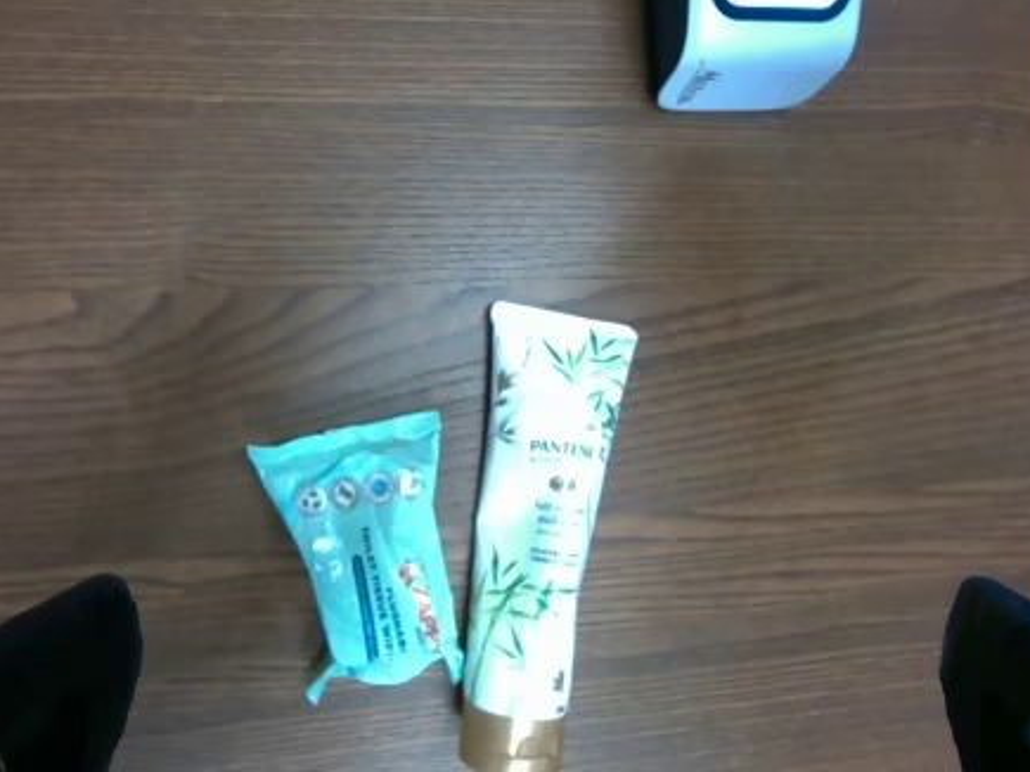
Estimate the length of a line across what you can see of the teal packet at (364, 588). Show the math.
True span ≈ 11.6 cm
Opposite edges: (343, 430), (378, 683)
Span in pixels = √((378 − 343)² + (683 − 430)²) = 255 px
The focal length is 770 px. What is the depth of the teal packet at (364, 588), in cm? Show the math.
Distance from the camera = focal length × true span / span in pixels = 770 × 11.6 / 255 = 35.0 cm
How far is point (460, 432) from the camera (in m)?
0.38
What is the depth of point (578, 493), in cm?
36.2
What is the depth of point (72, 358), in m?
0.35
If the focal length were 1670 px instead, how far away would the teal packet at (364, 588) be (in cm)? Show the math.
Distance from the camera = focal length × true span / span in pixels = 1670 × 11.6 / 255 = 76.0 cm
